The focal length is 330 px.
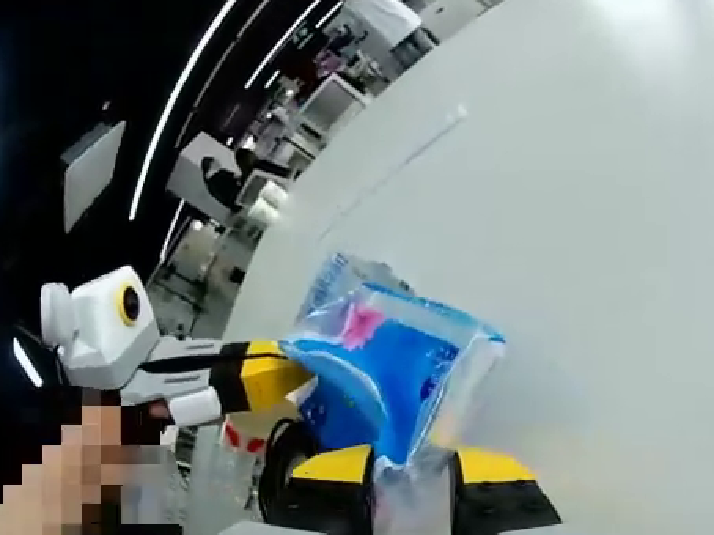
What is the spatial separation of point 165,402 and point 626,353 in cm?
23.7

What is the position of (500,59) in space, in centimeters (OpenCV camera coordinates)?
(19.1, -31.0, 38.0)

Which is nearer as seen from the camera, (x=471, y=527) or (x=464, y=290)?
(x=471, y=527)

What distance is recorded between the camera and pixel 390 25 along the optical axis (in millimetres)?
2044

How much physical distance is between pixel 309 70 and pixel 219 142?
275.4 centimetres

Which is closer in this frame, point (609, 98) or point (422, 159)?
point (609, 98)

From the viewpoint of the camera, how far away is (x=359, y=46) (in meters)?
2.321

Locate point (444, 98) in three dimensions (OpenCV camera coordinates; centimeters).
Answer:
(12.3, -26.3, 45.0)

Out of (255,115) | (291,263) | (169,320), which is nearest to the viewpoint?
(291,263)

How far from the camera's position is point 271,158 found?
11.444ft

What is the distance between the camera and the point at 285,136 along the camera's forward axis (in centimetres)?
333.7

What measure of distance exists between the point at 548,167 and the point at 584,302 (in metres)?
0.116

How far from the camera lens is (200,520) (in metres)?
0.399

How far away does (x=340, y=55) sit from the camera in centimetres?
286.1

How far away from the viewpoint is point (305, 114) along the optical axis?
7.624 feet

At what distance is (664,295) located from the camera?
0.324 feet

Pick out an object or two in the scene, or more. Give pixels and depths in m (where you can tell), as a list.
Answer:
- ruler (393, 164): 0.443 m
- tissue pack (393, 361)

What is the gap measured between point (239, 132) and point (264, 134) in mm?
281
